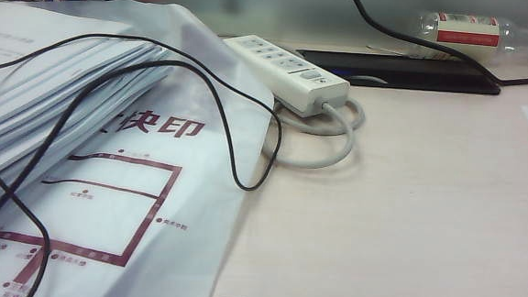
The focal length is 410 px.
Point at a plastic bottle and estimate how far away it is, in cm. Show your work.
Pixel: (489, 39)
Edge pixels: (484, 61), (489, 18)
Apparent size = sqrt((489 - 484)**2 + (61 - 18)**2) = 43 px
True size ~ 5.7 cm
Depth = focal length * true size / apparent size = 410 * 5.7 / 43 = 54.3 cm
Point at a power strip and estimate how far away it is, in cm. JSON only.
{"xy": [298, 83], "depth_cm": 42.6}
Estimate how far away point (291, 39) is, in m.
0.66
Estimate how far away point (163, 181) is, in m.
0.31
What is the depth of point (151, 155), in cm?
33.1
